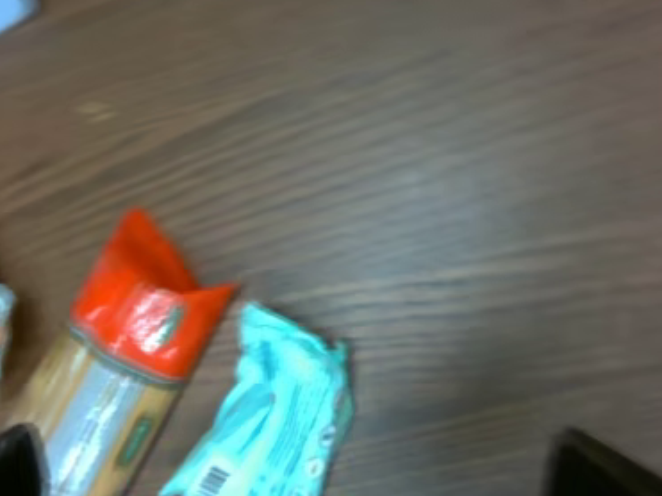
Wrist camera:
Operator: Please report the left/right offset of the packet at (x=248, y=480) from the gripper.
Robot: Looks like 2.4 cm to the left.
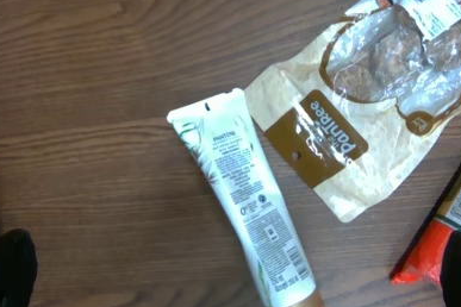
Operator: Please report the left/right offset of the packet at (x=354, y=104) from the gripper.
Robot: Looks like 10.5 cm to the right.
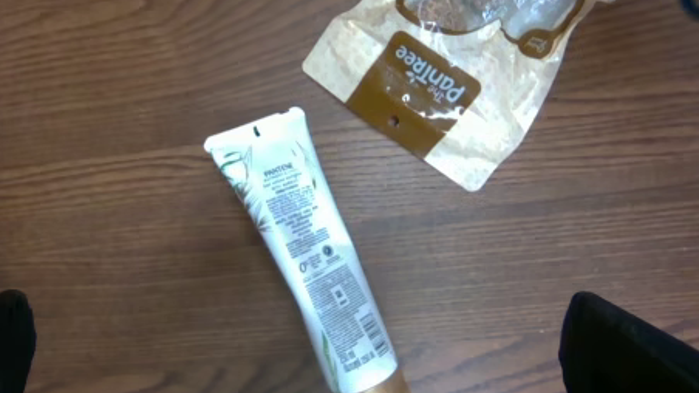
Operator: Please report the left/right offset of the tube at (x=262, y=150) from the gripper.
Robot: Looks like 2.0 cm to the left.
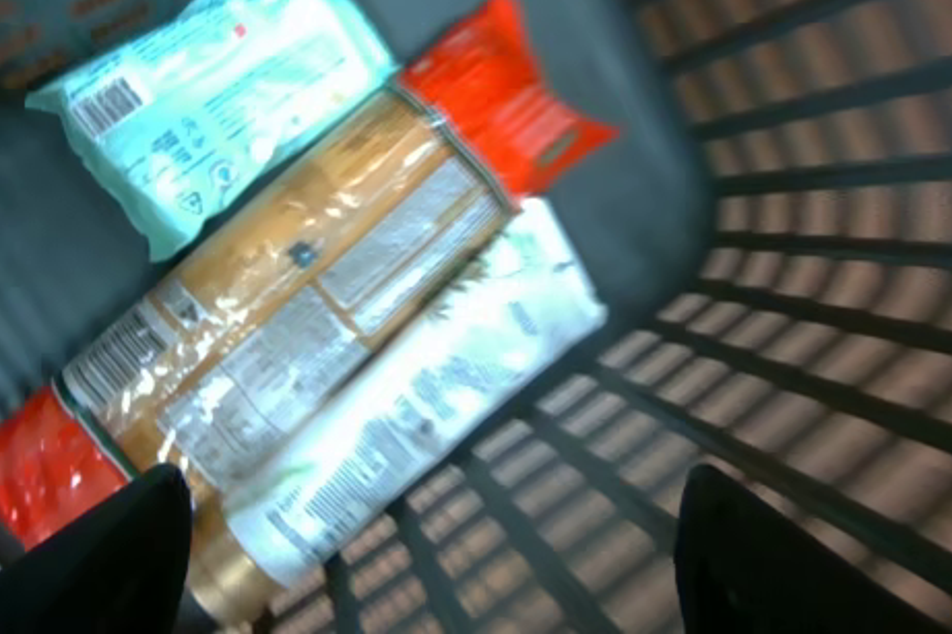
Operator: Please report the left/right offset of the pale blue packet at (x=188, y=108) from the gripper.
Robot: Looks like 9.3 cm to the left.
